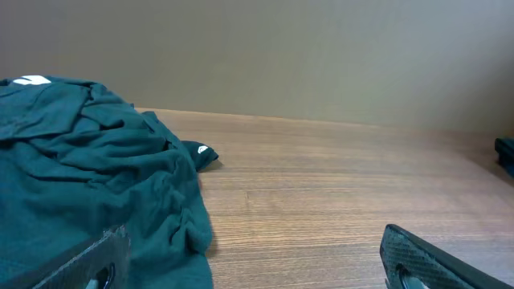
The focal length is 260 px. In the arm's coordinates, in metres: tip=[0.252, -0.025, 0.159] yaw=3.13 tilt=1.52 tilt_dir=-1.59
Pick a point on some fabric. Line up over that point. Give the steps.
Fabric: pixel (99, 167)
Spot straight below the gripper: below the picture
Offset right in the picture ~ -0.158 m
Offset up in the picture ~ 0.169 m
Picture right, in the arm's axes = (cos(yaw), sin(yaw)) = (cos(3.13), sin(3.13)) = (-1.000, 0.012)
Picture up, in the arm's axes = (-sin(yaw), cos(yaw)) = (-0.012, -1.000)
Move = offset right * picture right + offset up * picture up = -0.158 * (-1.000, 0.012) + 0.169 * (-0.012, -1.000) = (0.156, -0.171) m
New position = tip + move = (0.252, -0.025) + (0.156, -0.171) = (0.408, -0.196) m
Length of the move = sqrt(0.156**2 + (-0.171)**2) = 0.231 m
Already lined up (within 0.02 m)? 0.231 >= 0.02, so no
